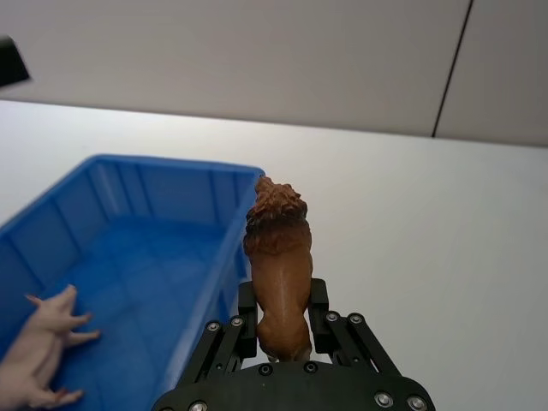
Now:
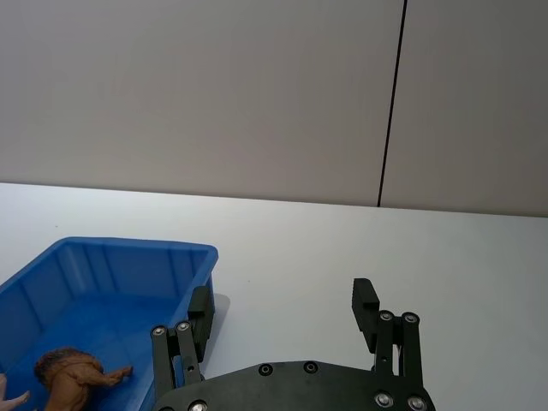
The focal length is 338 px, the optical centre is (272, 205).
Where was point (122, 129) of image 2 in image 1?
[148, 41]
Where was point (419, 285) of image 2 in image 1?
[485, 224]
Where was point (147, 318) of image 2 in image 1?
[186, 247]
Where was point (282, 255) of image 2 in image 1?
[328, 185]
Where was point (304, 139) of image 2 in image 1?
[357, 54]
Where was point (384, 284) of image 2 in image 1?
[444, 221]
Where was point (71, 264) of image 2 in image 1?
[104, 183]
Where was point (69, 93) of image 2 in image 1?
out of view
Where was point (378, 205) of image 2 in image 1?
[434, 135]
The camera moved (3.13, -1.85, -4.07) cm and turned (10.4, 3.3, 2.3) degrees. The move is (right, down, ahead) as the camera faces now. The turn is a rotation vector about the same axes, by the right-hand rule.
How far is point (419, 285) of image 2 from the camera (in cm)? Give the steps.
Same point in image 1: (485, 224)
Lens distortion: small
With the camera's turn undone = (485, 224) rotated by (-10.4, -3.3, -2.3) degrees = (465, 277)
Parallax in x = 465 - 419 = 46 px
Pixels from centre = 465 - 272 = 193 px
Depth = (focal length × move right - pixels from centre × move ahead) / parallax = (338 × 3.13 - 193 × (-4.07)) / 46 = (1057.94 - (-785.51)) / 46 = 1843.45 / 46 = 40.1 cm
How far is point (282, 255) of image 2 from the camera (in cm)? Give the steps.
Same point in image 1: (328, 185)
Lens distortion: small
With the camera's turn undone = (328, 185) rotated by (-10.4, -3.3, -2.3) degrees = (309, 245)
Parallax in x = 309 - 282 = 27 px
Pixels from centre = 309 - 272 = 37 px
Depth = (focal length × move right - pixels from centre × move ahead) / parallax = (338 × 3.13 - 37 × (-4.07)) / 27 = (1057.94 - (-150.59)) / 27 = 1208.53 / 27 = 44.8 cm
